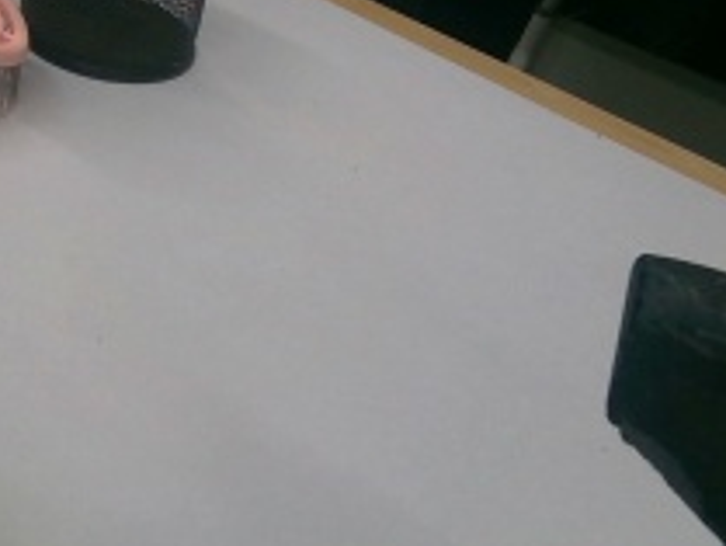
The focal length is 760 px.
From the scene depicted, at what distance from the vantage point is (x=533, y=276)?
0.30 meters

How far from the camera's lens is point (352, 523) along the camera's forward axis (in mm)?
191

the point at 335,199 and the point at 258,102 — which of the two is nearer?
the point at 335,199

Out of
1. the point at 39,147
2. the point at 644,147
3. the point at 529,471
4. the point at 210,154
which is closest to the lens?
the point at 529,471

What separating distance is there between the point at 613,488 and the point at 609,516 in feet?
0.04

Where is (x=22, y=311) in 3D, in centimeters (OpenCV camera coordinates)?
(-9.4, 1.1, 19.8)

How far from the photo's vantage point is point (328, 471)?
0.656ft

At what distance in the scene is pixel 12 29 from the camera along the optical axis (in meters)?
0.25

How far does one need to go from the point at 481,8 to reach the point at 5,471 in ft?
5.60

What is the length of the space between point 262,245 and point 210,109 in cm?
8.8

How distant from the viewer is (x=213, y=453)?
0.621 ft

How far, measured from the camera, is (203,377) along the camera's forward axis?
0.21 metres

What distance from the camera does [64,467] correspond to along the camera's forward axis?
0.557ft

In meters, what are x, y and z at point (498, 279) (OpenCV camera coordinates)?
(0.048, 0.002, 0.295)

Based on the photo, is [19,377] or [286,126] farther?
[286,126]

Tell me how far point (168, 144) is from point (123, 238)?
0.207 ft

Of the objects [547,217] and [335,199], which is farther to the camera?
[547,217]

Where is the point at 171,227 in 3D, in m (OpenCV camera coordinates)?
(-0.065, -0.015, 0.249)

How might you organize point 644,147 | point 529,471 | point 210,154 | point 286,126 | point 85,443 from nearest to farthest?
point 85,443 → point 529,471 → point 210,154 → point 286,126 → point 644,147

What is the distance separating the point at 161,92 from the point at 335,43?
133 mm

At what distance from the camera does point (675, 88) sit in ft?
5.48

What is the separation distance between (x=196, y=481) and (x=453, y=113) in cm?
26.6

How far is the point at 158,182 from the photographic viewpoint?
265 millimetres
